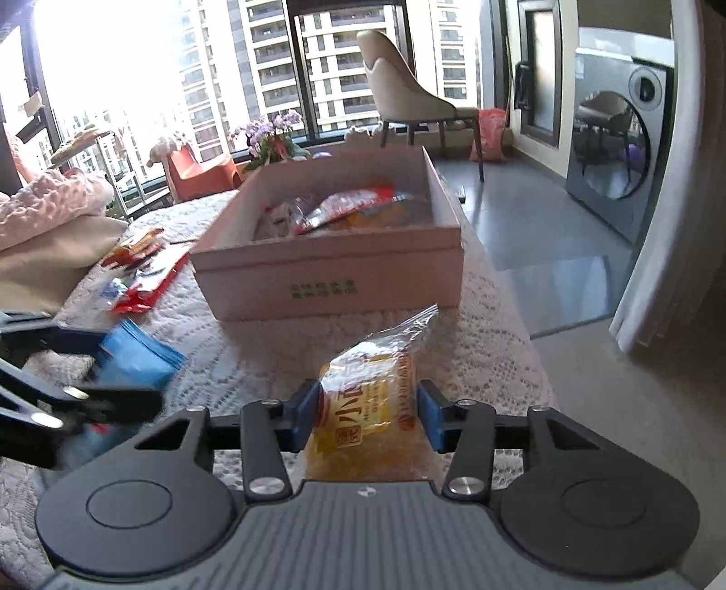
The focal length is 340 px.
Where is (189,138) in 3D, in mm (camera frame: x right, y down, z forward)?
(-1061, -1011, 1644)

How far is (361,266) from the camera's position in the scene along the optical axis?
0.23 metres

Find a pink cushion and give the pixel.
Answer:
[50, 204]

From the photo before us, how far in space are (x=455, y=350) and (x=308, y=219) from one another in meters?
0.18

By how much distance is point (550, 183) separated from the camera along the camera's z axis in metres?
1.65

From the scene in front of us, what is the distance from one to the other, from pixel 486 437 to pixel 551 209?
5.500 ft

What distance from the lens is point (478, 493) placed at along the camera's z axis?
54 mm

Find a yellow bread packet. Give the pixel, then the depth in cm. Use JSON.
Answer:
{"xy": [367, 408], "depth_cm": 11.4}

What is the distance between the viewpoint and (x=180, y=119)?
1930 mm

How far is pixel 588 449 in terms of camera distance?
0.209 ft

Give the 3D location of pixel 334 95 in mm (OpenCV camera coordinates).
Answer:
(-215, -1415, 1950)

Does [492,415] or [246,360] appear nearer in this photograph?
[492,415]

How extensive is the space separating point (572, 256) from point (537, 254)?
14.9cm

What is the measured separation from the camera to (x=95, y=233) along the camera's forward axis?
408 millimetres

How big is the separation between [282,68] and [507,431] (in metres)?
2.52

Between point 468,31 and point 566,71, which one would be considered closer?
point 566,71

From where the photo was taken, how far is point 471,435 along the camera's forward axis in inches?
2.97

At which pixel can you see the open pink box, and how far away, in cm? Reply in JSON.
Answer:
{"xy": [327, 272], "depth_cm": 23.2}

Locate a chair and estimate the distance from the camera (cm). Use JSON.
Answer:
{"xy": [408, 100], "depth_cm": 139.8}

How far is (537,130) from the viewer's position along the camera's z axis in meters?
1.69

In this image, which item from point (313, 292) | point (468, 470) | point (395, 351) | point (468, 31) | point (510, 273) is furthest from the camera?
point (468, 31)
